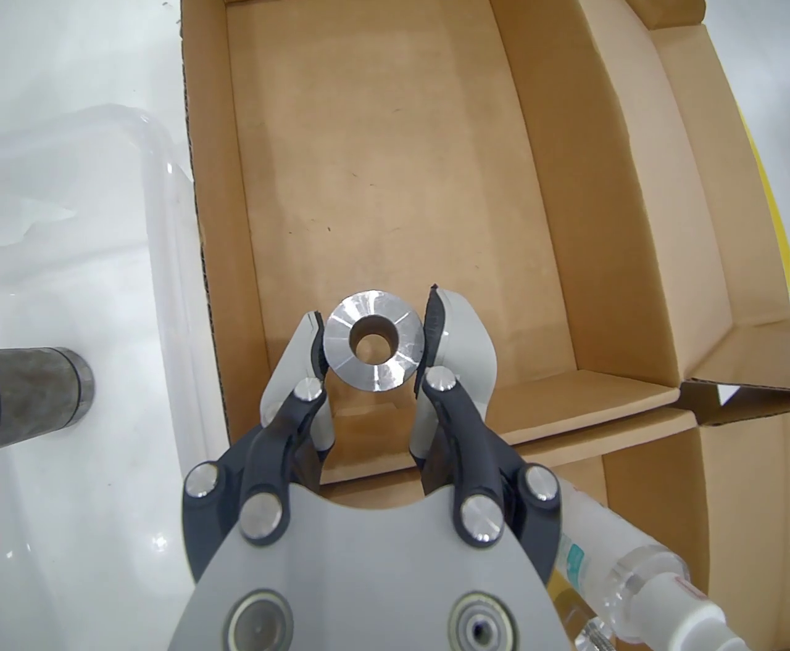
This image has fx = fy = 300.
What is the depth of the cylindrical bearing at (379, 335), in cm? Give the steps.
Real size ≈ 3.7 cm
Edges: (339, 376), (409, 306)
Size in pixels = √((409 − 339)² + (376 − 306)²) = 99 px
Depth = focal length × real size ÷ size in pixels = 300 × 3.7 ÷ 99 = 11.2 cm
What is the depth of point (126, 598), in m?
0.17
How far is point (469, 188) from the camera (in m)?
0.20
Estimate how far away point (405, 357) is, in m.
0.11
